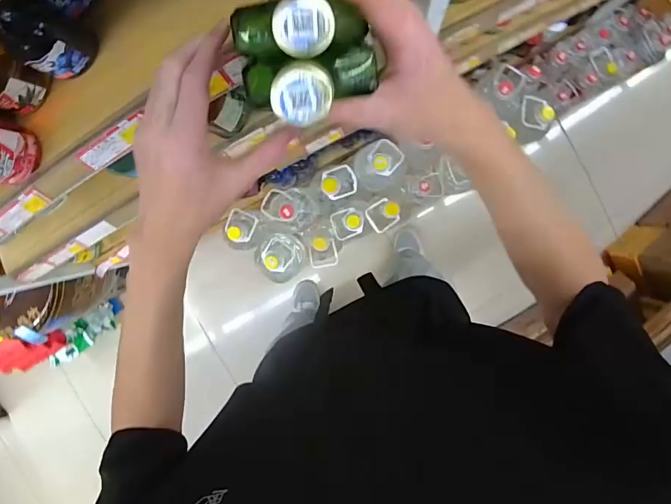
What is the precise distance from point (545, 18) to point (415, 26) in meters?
0.933

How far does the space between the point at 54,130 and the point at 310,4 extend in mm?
378

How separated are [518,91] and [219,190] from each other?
4.101ft

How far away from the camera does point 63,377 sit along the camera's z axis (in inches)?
65.04

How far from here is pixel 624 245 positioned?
149.1 cm

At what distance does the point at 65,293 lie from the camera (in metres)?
1.057

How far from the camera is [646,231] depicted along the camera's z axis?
1.426m

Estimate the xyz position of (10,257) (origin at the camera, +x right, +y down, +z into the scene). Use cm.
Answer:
(-65.9, 2.9, 76.9)

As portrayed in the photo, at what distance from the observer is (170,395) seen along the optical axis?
425mm

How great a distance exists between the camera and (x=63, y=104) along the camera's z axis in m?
0.417

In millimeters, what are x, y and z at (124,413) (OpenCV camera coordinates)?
(-204, 165, 400)

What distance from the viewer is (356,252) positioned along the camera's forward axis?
151.8 centimetres

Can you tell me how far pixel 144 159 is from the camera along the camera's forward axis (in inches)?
12.88

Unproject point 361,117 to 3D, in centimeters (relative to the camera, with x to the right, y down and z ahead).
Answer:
(1.8, -8.8, 29.3)

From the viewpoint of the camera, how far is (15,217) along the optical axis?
1.504 ft
